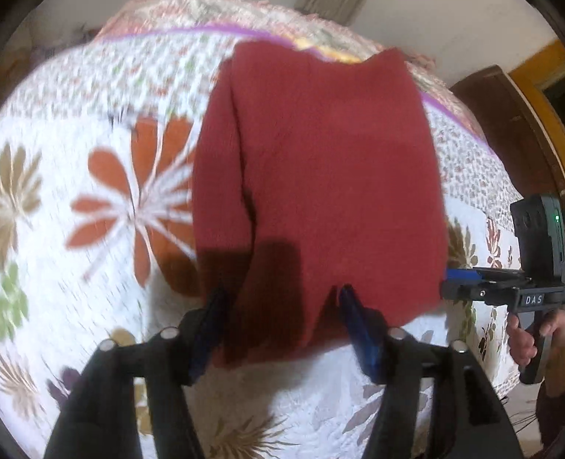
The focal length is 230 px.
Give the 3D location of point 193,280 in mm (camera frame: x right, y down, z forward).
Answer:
(-65, 37, 154)

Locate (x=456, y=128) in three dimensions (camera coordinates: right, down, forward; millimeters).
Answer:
(324, -190, 299)

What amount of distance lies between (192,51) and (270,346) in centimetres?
30.7

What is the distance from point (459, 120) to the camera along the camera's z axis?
0.323 m

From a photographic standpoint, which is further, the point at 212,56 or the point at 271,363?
the point at 212,56

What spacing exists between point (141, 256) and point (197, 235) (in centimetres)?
4.5

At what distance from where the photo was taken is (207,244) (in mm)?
153

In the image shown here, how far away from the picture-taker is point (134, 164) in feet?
0.492

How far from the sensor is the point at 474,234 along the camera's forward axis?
27.9cm

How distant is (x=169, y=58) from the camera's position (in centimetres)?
17.5

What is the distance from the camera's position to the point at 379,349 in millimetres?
72

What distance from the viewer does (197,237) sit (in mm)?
155

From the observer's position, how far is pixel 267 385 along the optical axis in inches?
5.99

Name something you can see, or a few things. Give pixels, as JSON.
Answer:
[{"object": "dark red knit garment", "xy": [320, 169]}, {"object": "dark wooden door", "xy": [505, 114]}, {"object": "white floral quilt", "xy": [80, 214]}]

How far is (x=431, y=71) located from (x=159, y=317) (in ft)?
7.045

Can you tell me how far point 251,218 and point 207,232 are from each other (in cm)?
3.3

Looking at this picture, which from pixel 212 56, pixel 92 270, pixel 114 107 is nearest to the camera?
pixel 92 270

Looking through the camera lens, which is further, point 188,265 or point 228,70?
point 228,70
